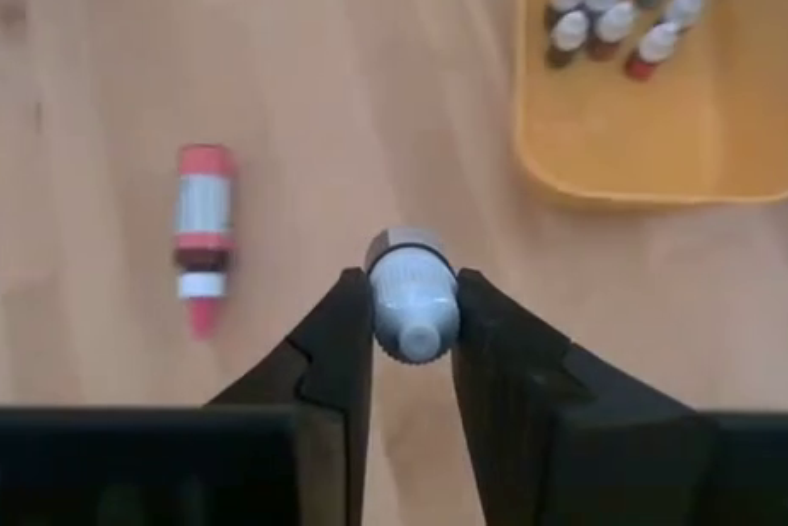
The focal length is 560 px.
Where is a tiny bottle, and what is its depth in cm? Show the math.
Location: (408, 294)
Edge pixels: (375, 300), (456, 290)
Apparent size = sqrt((456 - 375)^2 + (300 - 290)^2) = 82 px
Real size: about 1.4 cm
Depth = focal length * real size / apparent size = 560 * 1.4 / 82 = 9.6 cm
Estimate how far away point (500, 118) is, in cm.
36.2
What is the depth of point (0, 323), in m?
0.38
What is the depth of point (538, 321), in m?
0.08
